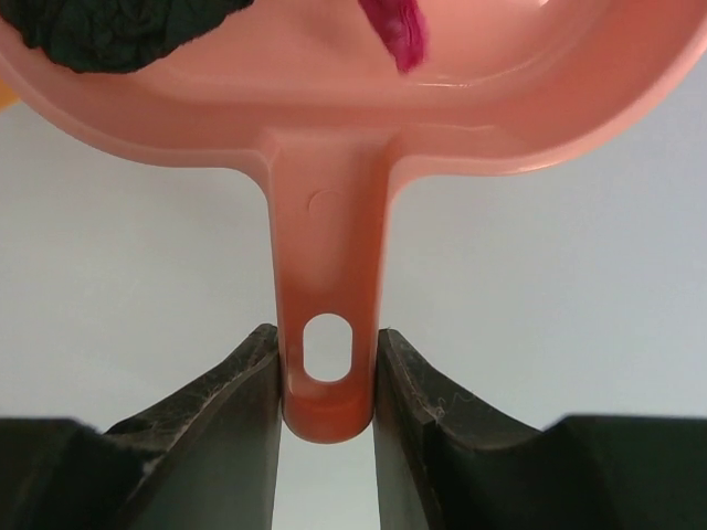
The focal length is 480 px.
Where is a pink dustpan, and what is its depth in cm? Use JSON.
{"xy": [278, 99], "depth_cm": 10.9}
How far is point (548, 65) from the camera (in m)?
0.104
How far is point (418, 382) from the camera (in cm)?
9.1
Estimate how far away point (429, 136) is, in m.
0.097
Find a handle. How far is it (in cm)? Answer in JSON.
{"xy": [327, 179], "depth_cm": 10.0}
